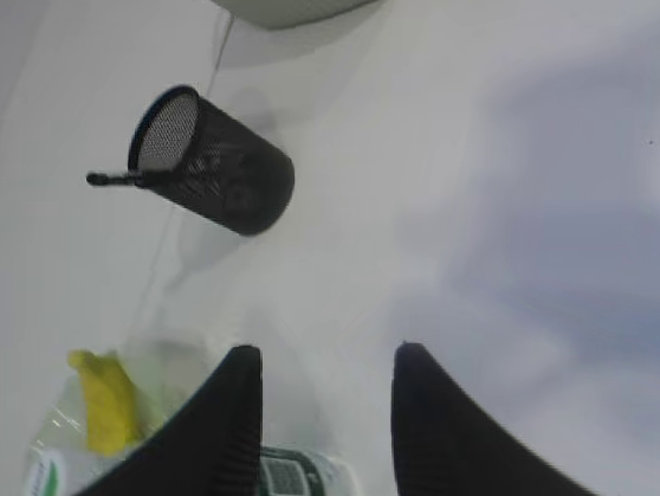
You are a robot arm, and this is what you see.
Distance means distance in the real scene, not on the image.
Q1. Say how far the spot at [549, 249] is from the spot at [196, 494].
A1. 0.287 metres.

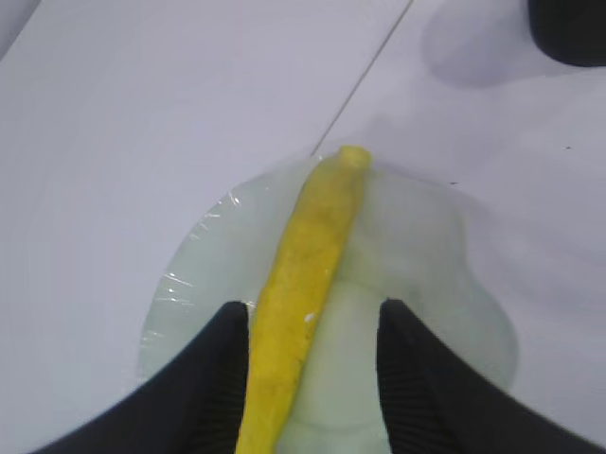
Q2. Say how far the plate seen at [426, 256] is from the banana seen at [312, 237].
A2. 0.069 metres.

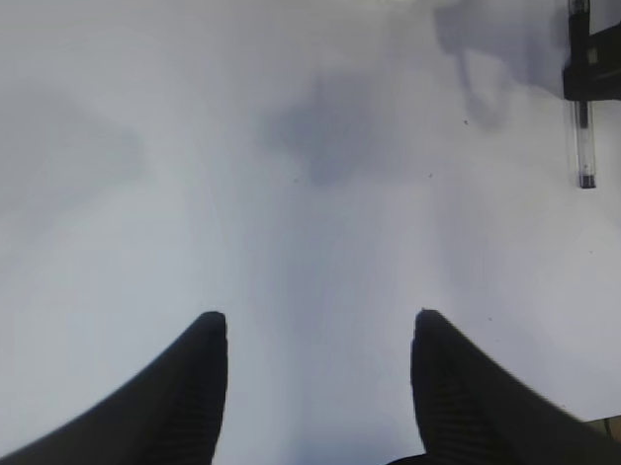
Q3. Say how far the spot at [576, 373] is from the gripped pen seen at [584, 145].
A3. 0.154 metres.

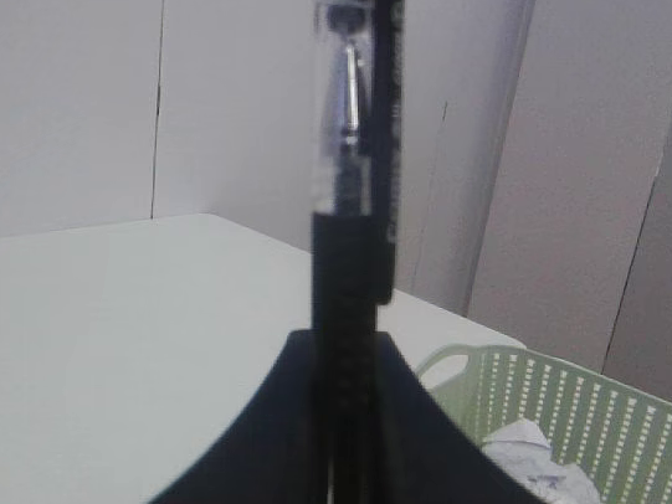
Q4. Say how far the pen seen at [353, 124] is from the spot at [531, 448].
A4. 0.353 metres.

